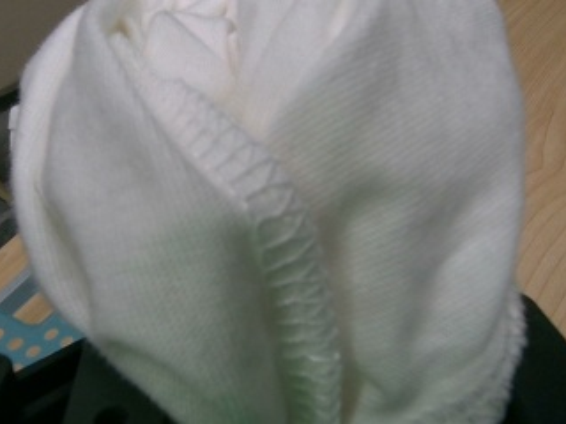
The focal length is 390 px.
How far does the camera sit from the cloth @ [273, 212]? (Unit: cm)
5.3 cm.

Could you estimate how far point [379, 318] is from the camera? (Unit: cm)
6.1 cm.

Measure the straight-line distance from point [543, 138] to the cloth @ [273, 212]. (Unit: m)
0.321 m.

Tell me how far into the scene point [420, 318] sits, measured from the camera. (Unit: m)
0.063 m.

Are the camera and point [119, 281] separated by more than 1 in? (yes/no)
Yes.

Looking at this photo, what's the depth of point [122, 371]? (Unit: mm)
58 mm.

